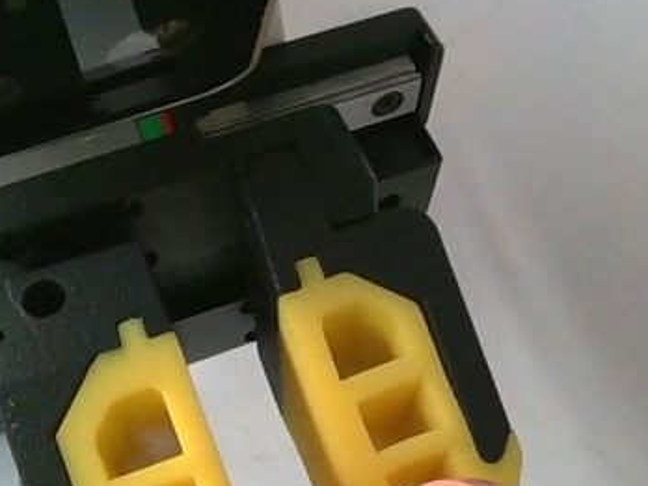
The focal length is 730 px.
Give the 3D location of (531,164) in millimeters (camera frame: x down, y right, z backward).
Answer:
(-41, 108, -393)

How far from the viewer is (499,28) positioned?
46.4 cm

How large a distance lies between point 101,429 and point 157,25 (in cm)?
5.4

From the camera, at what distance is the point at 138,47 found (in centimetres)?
7.5

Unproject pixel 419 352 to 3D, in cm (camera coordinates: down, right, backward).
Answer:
(1.6, 1.4, -10.5)

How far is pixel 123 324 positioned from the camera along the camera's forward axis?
0.099m

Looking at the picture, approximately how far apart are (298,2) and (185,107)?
1.528ft

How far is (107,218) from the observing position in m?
0.108

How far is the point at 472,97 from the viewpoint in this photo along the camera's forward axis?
1.429ft

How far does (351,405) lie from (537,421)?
0.230 m

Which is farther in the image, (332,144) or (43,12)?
(332,144)

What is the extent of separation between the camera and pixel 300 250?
0.106 meters

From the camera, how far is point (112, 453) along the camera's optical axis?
98mm

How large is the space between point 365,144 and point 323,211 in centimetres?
3.4

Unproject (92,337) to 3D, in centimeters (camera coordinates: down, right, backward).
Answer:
(1.3, -3.2, -9.8)

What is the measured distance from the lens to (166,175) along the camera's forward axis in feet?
0.355

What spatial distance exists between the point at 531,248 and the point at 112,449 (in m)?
0.295

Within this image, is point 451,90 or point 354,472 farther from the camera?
point 451,90

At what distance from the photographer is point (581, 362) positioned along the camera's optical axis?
319 mm

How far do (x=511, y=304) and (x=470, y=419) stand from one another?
0.251 meters

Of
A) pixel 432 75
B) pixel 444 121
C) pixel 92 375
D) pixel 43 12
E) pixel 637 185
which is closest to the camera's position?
pixel 43 12

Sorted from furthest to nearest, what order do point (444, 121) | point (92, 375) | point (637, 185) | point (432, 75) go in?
point (444, 121) → point (637, 185) → point (432, 75) → point (92, 375)

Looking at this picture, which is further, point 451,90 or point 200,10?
point 451,90
